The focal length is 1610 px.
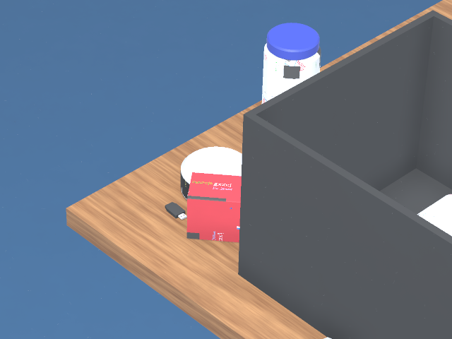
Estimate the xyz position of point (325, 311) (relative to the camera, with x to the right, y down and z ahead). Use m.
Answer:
(0.105, 0.150, 1.696)

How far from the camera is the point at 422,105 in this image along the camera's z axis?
74.25 inches

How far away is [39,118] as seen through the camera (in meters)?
3.460

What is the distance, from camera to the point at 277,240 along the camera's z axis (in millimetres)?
1705

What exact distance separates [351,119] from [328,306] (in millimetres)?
227

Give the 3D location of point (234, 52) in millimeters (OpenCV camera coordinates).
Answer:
(20, -267, 3676)

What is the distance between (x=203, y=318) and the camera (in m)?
1.757

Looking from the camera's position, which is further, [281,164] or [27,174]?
[27,174]

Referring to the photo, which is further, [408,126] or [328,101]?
[408,126]

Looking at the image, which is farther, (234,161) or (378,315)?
(234,161)

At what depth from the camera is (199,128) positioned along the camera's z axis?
3.441 meters

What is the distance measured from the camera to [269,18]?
12.443 feet

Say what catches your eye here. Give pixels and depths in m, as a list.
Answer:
- box (214, 207): 1.804 m

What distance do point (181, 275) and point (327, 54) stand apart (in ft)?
6.400

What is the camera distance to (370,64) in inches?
69.48

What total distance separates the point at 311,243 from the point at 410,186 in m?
0.292

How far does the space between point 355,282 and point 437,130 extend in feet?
1.055

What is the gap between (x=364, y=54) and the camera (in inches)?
68.76
